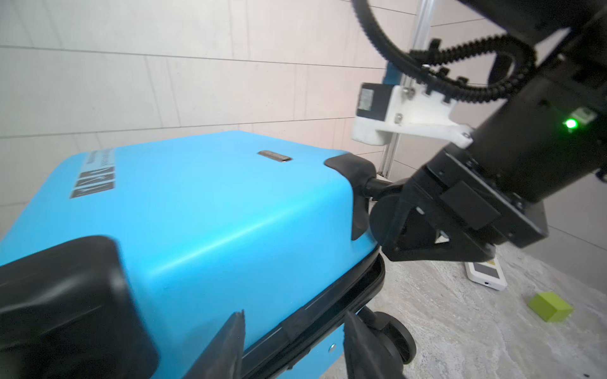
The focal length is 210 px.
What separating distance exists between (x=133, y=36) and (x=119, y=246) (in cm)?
47.3

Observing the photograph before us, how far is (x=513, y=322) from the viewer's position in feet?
1.097

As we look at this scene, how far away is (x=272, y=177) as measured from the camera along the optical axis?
194mm

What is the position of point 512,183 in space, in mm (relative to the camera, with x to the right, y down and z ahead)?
(135, -10, 131)

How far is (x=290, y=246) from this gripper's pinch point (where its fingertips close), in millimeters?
63

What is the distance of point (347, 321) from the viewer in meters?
0.088

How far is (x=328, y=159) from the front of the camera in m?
0.223

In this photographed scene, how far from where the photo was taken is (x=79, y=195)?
174mm

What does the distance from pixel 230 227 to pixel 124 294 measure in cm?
5.8

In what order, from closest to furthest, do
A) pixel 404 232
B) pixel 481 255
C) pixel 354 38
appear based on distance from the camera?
1. pixel 481 255
2. pixel 404 232
3. pixel 354 38

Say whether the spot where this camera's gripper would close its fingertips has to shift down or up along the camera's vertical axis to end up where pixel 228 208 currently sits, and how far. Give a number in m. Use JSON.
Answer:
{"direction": "up", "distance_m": 0.046}

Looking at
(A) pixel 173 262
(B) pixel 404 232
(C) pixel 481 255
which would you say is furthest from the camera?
(B) pixel 404 232

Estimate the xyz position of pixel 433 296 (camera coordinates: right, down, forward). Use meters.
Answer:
(0.244, 0.154, 0.369)

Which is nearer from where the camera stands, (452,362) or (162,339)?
(162,339)

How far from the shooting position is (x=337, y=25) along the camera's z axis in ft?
1.803

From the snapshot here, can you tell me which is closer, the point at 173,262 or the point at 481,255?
the point at 173,262

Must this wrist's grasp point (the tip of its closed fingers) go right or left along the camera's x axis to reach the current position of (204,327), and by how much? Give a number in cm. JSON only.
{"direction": "left", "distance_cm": 5.2}

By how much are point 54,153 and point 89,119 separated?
9.2cm

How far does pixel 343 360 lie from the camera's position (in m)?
0.280

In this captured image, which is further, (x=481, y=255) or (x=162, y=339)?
(x=481, y=255)

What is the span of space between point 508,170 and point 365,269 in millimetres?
142

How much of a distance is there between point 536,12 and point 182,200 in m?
0.238

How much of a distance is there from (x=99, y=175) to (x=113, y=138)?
1.041ft

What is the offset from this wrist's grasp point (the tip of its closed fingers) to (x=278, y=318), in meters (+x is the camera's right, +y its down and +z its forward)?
(-0.011, 0.034, 0.071)

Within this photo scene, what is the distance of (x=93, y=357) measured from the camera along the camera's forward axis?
102 mm

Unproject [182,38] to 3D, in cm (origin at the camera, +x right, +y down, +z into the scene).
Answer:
(-22.6, -31.1, 43.3)

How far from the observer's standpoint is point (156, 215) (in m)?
0.143
